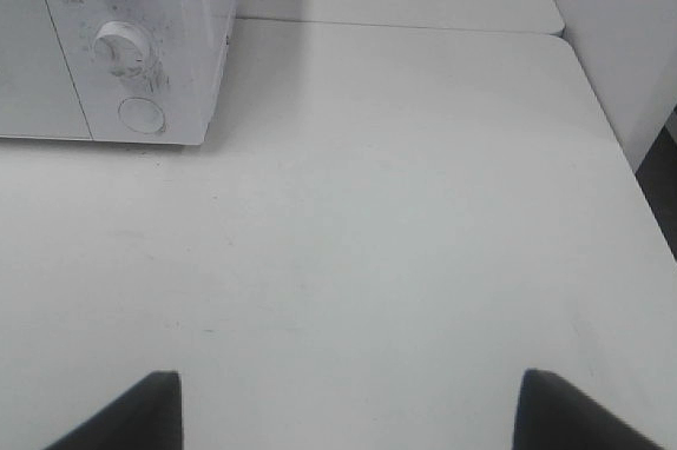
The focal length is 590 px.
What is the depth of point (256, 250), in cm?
45.6
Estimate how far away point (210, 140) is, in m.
0.536
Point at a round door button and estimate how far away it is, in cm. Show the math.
Position in the image: (140, 114)
Opposite edges: (119, 116), (164, 116)
Span in pixels = 164 − 119 = 45 px
Actual span ≈ 3.6 cm
Depth = focal length × actual span / span in pixels = 590 × 3.6 / 45 = 47.2 cm
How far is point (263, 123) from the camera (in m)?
0.556
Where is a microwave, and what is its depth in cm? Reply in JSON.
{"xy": [70, 70], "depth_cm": 44.9}
